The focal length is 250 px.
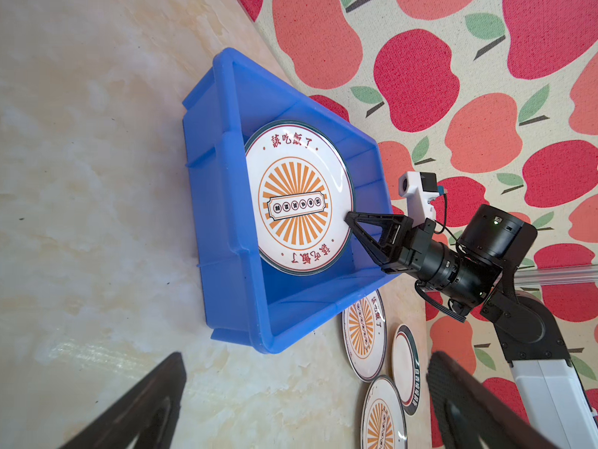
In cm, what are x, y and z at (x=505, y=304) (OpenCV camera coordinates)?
(23.9, 8.5, 28.2)

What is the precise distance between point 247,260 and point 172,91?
0.685 feet

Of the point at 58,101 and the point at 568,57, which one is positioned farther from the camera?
the point at 568,57

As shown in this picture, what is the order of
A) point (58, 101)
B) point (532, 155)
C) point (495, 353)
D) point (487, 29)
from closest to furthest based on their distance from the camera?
point (58, 101) < point (487, 29) < point (532, 155) < point (495, 353)

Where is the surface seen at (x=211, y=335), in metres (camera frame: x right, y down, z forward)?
(-0.088, 0.104, 0.260)

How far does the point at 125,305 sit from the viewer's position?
210 mm

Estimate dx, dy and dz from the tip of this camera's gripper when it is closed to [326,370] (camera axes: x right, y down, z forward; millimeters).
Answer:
(40, 161, 295)

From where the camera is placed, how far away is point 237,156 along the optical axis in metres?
0.201

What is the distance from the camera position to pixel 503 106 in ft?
1.523

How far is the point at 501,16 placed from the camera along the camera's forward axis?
0.371m

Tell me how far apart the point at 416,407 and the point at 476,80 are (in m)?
0.673

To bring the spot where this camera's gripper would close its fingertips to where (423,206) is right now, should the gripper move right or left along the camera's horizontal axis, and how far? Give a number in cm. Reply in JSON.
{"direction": "right", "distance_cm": 17.2}

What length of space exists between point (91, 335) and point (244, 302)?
11.0 cm

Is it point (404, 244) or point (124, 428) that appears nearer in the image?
point (124, 428)

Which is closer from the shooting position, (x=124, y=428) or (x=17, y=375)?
(x=124, y=428)

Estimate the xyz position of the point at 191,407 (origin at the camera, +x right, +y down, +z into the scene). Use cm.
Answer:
(-9.7, 15.4, 23.3)

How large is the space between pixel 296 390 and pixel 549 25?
62.7cm

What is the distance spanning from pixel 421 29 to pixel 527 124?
286 mm

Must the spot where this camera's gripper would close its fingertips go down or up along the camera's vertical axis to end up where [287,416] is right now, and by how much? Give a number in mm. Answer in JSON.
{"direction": "down", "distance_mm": 172}

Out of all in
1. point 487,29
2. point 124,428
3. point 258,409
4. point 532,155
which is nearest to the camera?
point 124,428

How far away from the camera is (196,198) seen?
26.2 cm

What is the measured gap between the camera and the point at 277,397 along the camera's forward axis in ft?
1.016

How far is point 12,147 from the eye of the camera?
17.8 cm

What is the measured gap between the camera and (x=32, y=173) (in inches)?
7.20

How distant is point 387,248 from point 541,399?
22.1 cm

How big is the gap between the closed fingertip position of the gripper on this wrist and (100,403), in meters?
0.186

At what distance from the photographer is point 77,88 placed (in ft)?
0.698
